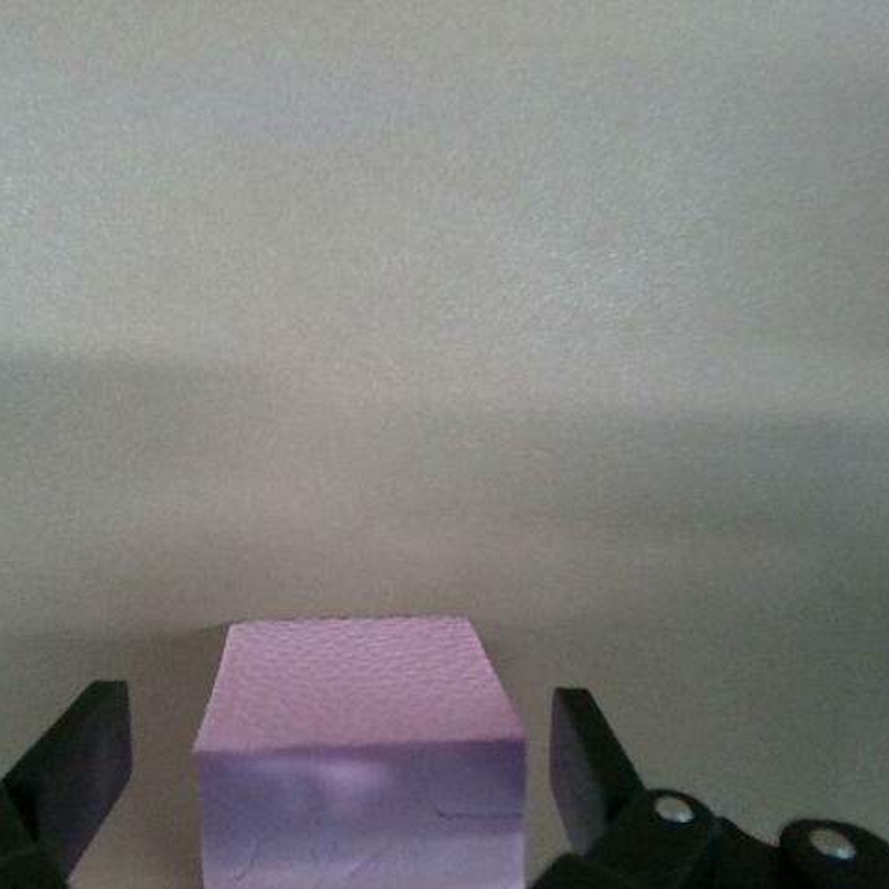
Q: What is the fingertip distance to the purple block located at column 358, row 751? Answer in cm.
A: Approx. 4.9 cm.
